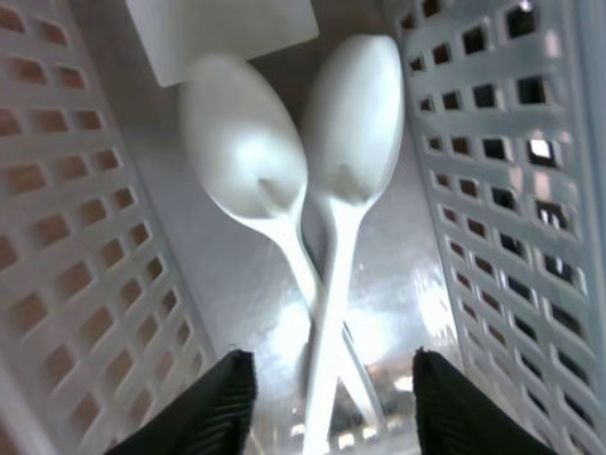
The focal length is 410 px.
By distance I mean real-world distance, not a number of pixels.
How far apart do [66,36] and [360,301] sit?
144 millimetres

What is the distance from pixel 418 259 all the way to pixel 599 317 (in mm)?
91

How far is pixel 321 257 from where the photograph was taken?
0.169 meters

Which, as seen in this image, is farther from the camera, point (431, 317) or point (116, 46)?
point (431, 317)

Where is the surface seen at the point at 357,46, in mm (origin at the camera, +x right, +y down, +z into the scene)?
(19, -60, 136)

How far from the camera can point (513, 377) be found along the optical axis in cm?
13.4

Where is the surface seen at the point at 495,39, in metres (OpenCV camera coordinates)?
(0.043, -0.042, 0.088)

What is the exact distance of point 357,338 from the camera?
0.180m

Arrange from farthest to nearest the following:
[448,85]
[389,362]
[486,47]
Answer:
[389,362] > [448,85] > [486,47]

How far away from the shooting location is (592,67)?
0.223 feet

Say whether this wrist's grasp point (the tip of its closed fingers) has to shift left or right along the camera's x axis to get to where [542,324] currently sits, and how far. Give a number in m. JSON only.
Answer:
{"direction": "right", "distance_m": 0.058}

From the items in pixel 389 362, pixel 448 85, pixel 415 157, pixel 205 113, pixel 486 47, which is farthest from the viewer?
pixel 389 362

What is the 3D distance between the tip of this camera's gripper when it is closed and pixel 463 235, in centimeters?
7.4

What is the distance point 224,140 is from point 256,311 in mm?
75

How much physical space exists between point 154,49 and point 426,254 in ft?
0.429

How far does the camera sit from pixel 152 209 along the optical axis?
162mm

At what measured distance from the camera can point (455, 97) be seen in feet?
0.380

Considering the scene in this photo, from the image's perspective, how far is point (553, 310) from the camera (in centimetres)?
9.8

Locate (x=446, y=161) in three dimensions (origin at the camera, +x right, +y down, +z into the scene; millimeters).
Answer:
(48, -22, 135)

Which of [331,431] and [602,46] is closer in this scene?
[602,46]

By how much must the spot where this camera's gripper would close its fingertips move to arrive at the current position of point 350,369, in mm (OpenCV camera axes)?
(15, 29, 86)

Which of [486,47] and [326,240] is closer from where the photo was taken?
[486,47]

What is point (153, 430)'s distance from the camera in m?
0.061

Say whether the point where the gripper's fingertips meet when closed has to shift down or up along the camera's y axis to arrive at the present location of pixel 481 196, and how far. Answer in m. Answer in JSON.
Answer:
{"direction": "up", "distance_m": 0.043}

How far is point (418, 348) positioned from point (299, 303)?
0.058 meters

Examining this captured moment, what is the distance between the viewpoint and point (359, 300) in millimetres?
175

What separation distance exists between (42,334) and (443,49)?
0.408 feet
